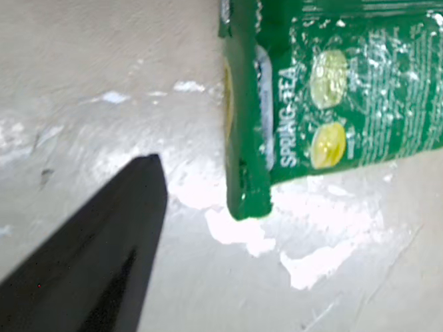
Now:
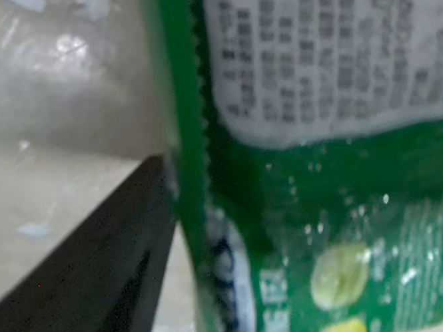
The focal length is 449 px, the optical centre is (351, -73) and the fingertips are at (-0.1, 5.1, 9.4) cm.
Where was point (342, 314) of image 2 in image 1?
[330, 116]
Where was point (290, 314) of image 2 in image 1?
[296, 109]
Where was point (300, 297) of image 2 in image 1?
[303, 95]
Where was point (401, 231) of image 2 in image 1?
[368, 53]
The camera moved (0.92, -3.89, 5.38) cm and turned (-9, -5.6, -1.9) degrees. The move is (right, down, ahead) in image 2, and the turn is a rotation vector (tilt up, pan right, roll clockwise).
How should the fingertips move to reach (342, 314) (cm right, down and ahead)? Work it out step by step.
In image 1: (330, 116)
Lens distortion: small
With the camera's turn undone = (330, 116) rotated by (9, 5.6, 1.9) degrees = (369, 37)
Parallax in y = 37 - 314 = -277 px
Pixels from centre = 37 - (-73) = 110 px
Depth = (focal length * move down - pixels from centre * move ahead) / parallax = (449 * (-3.89) - 110 * 5.38) / (-277) = (-1746.61 - 591.8) / (-277) = -2338.41 / (-277) = 8.4 cm
Right of the camera ≈ -0.1 cm
Down from the camera ≈ 6.9 cm
Offset = (right, down, depth) - fingertips = (-0.1, 6.9, 8.4) - (-0.1, 5.1, 9.4) = (0.0, 1.8, -1.0) cm
Would the fingertips close on that exact spot? maybe
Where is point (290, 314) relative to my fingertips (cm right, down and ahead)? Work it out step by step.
In image 1: (296, 109)
Lens distortion: small
With the camera's turn undone = (296, 109) rotated by (9, 5.6, 1.9) degrees = (337, 29)
Parallax in y = 29 - 314 = -285 px
Pixels from centre = 29 - (-73) = 102 px
Depth = (focal length * move down - pixels from centre * move ahead) / parallax = (449 * (-3.89) - 102 * 5.38) / (-285) = (-1746.61 - 548.76) / (-285) = -2295.37 / (-285) = 8.1 cm
Right of the camera ≈ -1.1 cm
Down from the camera ≈ 6.6 cm
Offset = (right, down, depth) - fingertips = (-1.1, 6.6, 8.1) - (-0.1, 5.1, 9.4) = (-1.0, 1.5, -1.3) cm
Would the fingertips close on that exact spot? yes
